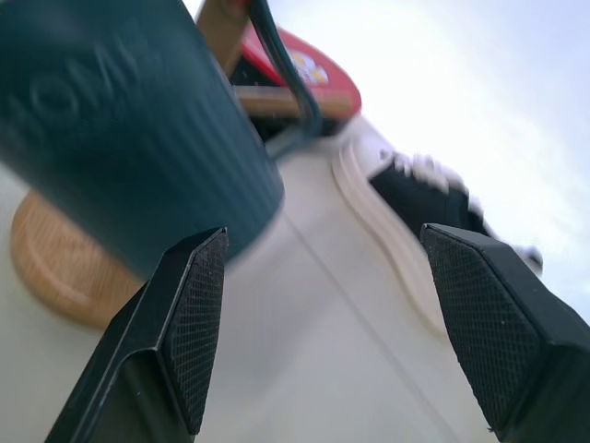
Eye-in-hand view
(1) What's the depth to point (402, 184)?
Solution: 35.1 centimetres
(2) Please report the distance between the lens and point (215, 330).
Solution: 8.5 centimetres
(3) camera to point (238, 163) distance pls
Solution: 12.4 centimetres
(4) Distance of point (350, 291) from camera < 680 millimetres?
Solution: yes
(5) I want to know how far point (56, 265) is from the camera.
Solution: 19.9 centimetres
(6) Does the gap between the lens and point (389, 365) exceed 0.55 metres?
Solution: no
